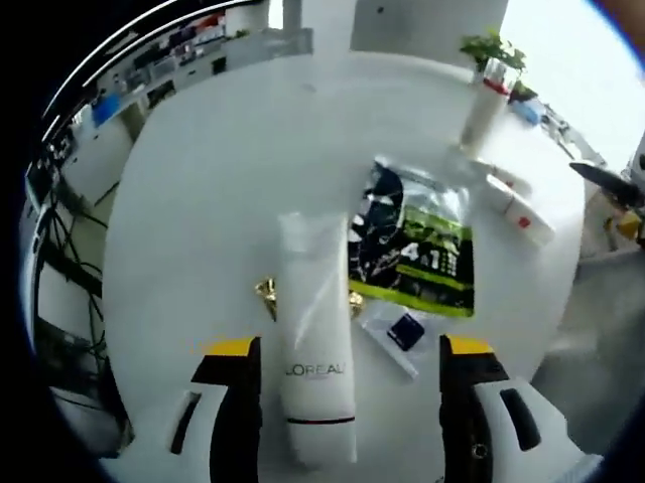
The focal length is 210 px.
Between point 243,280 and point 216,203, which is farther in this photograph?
point 216,203

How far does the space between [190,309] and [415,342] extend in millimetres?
180

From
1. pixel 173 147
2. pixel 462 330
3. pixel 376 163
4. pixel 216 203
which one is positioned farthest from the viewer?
pixel 173 147

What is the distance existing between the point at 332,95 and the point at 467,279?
1.291 feet

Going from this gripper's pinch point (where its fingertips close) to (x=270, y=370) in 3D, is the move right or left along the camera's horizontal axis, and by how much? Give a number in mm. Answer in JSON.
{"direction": "left", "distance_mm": 48}

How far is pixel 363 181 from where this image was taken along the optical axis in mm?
215

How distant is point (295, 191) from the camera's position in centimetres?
20.3

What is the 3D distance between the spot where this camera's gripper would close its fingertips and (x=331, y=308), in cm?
1.5

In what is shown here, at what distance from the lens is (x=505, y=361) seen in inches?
5.05

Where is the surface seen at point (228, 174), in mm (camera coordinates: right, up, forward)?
(-136, 86, 214)

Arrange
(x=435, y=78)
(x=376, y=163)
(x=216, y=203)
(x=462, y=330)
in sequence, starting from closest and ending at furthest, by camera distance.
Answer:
(x=462, y=330)
(x=216, y=203)
(x=376, y=163)
(x=435, y=78)

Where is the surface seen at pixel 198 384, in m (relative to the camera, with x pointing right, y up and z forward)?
(-0.057, -0.053, 0.055)

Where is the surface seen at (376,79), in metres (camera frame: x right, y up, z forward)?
(0.083, 0.435, 0.424)

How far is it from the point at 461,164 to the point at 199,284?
0.338 meters

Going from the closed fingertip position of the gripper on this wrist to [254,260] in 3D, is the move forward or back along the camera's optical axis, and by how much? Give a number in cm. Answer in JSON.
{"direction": "forward", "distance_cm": 4.0}

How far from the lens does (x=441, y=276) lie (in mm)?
164

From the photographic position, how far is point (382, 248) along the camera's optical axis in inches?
6.84

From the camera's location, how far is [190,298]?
0.468 feet

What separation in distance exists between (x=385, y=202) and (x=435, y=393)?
0.563ft

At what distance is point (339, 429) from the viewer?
0.284 ft

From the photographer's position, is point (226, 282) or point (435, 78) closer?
point (226, 282)

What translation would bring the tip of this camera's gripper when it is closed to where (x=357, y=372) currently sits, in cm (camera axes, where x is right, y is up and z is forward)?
(1.1, -3.5, 0.4)

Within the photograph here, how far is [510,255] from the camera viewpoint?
0.599ft

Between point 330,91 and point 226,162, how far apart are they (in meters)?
0.277

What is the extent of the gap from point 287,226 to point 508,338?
22.4 centimetres

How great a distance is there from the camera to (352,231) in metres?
0.181

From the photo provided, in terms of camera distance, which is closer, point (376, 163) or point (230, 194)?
point (230, 194)
